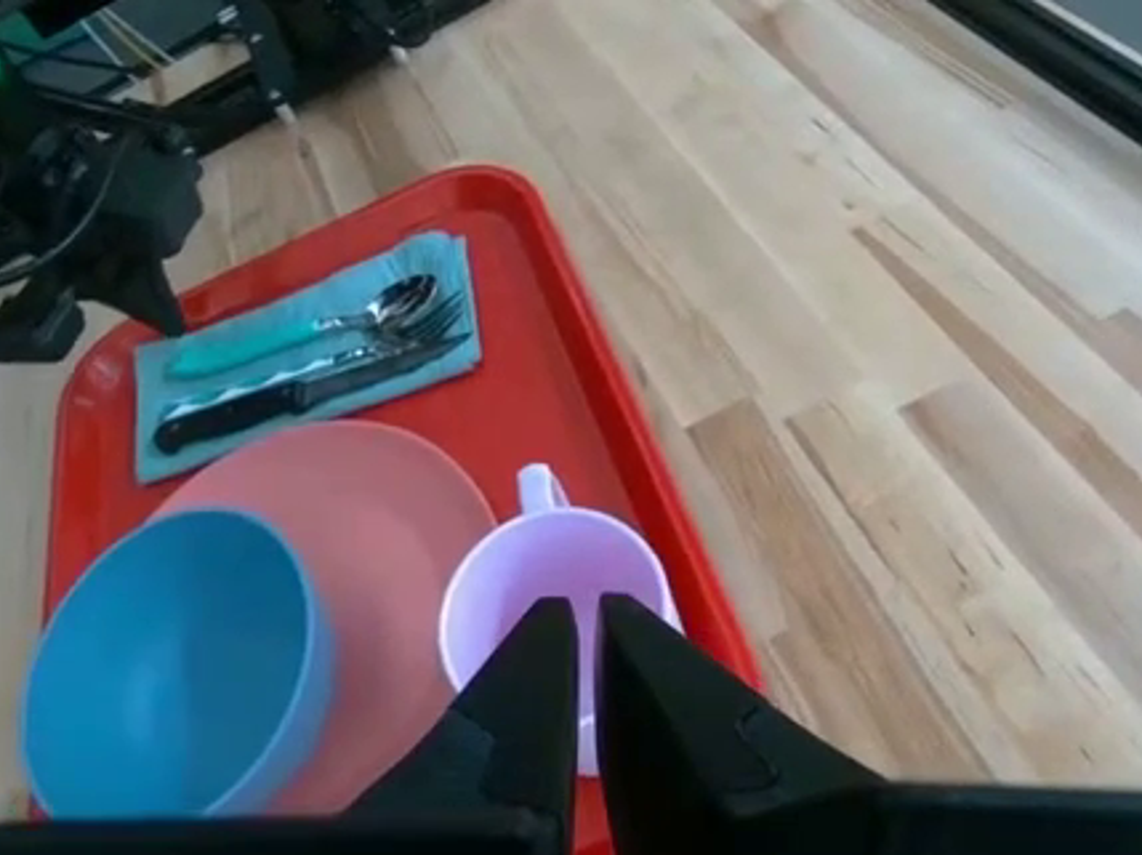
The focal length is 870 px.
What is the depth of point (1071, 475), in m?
0.37
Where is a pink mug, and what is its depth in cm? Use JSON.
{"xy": [565, 550], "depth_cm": 34.5}
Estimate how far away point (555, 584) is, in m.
0.36
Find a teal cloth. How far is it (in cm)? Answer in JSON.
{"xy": [435, 251], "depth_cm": 55.8}
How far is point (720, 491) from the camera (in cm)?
41.7
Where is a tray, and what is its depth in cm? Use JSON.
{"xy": [547, 408], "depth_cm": 47.3}
